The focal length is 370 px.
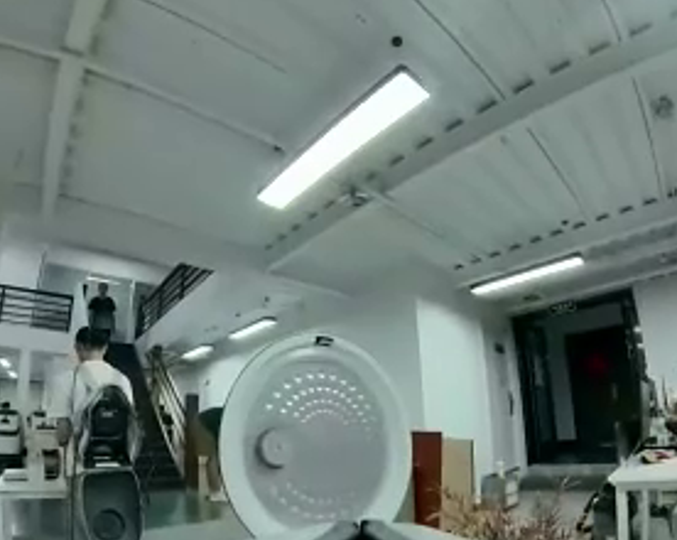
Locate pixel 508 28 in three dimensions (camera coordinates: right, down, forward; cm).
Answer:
(80.8, -122.4, 161.9)

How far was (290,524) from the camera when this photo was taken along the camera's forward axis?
0.326 m

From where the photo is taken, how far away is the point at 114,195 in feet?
8.950

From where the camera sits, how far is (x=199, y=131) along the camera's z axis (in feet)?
7.364

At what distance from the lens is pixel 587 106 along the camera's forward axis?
6.590ft

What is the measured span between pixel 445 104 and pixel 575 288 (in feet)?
10.812

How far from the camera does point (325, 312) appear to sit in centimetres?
469.6

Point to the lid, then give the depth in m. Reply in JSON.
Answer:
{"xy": [310, 440], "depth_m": 0.389}

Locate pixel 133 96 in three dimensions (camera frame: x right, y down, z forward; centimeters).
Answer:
(-114.5, -101.2, 193.2)

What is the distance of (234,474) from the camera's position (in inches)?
12.33

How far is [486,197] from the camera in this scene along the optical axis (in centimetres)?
299.3

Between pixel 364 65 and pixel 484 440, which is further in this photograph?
pixel 484 440

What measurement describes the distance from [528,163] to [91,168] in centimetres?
313.0

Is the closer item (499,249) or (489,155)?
(489,155)

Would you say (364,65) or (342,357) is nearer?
(342,357)

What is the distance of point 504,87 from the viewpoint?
1.966 metres

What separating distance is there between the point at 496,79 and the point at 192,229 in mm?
2673

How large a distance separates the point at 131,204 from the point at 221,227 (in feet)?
2.622
